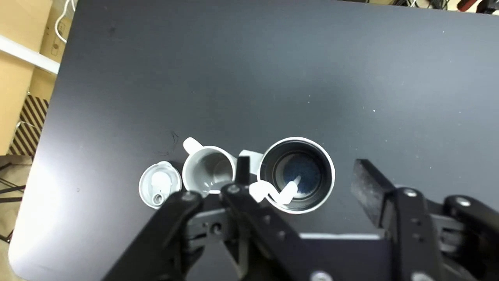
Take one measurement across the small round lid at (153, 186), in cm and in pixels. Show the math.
True size ≈ 8.9 cm
Edge pixels: (141, 198), (175, 169)
Apparent size = √((175 - 141)² + (198 - 169)²) = 45 px
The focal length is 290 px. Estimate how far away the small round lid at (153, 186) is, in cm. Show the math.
Distance = focal length · true size / apparent size = 290 · 8.9 / 45 = 57.4 cm
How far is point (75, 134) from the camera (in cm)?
63.7
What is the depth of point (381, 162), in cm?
52.4
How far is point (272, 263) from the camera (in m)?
0.080
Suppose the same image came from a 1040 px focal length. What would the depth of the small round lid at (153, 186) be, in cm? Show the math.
Distance = focal length · true size / apparent size = 1040 · 8.9 / 45 = 205.7 cm
